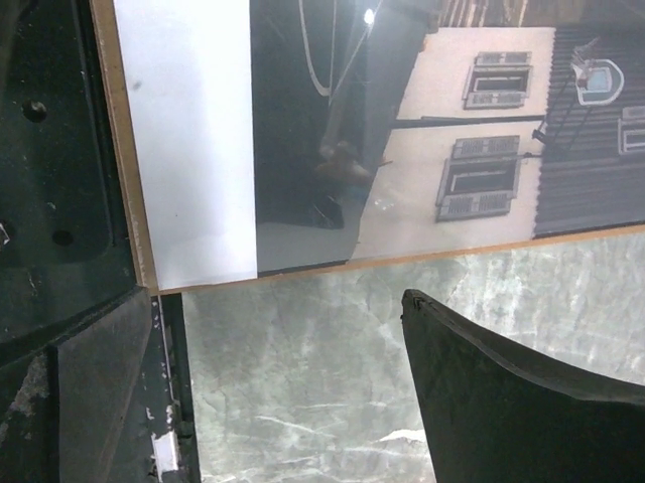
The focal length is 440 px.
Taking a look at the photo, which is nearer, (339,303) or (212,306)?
(212,306)

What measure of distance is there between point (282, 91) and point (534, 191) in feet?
0.40

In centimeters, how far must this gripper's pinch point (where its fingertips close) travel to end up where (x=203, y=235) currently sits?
3.3

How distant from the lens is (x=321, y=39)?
136 millimetres

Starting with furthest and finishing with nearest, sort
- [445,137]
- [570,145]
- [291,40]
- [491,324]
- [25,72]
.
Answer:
[491,324], [570,145], [445,137], [291,40], [25,72]

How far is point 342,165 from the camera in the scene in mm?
160

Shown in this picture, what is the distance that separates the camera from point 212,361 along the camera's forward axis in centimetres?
19.2

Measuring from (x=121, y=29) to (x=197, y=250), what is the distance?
0.07m

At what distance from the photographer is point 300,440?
23.6cm

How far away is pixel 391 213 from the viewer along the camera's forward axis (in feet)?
0.58

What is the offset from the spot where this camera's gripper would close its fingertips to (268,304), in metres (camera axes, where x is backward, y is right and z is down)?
(-0.037, -0.006, 0.009)

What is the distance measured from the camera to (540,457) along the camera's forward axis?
6.8cm

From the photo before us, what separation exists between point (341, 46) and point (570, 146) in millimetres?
112

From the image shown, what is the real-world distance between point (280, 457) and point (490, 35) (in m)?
0.22

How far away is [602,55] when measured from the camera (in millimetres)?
173

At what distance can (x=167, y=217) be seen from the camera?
14.7cm

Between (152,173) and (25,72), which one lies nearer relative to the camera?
(25,72)

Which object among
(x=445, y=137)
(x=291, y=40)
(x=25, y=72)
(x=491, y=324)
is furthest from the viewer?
(x=491, y=324)

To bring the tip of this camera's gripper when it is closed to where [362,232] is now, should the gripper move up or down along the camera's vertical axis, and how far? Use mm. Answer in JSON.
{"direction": "up", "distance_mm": 21}

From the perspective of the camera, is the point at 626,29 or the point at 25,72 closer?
the point at 25,72

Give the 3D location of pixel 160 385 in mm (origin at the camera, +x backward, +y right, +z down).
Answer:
(-188, -71, 64)

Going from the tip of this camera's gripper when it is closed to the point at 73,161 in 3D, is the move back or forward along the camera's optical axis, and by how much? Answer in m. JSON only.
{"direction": "back", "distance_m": 0.023}

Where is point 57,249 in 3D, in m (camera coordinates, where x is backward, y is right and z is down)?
(-0.136, -0.087, 0.003)

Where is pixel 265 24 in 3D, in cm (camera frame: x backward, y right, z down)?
(-12.9, -1.7, -6.5)

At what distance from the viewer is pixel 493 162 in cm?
18.1

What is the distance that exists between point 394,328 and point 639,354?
0.19m

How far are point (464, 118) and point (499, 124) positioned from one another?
1.7cm
